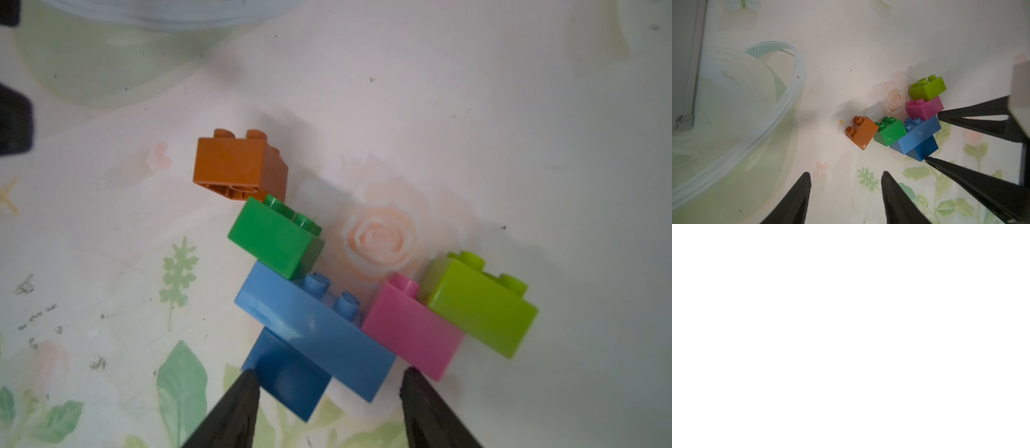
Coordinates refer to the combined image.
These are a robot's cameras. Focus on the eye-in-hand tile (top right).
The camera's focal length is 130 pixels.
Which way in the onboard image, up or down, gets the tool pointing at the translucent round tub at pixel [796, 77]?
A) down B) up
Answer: B) up
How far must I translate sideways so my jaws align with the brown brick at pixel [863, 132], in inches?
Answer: 0.7 inches to the right
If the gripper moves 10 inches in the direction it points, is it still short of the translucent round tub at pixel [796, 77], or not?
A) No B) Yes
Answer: A) No
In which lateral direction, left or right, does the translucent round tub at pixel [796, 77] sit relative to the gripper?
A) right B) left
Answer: B) left
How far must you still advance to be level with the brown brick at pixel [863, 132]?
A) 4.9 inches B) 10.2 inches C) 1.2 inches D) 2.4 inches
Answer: D) 2.4 inches
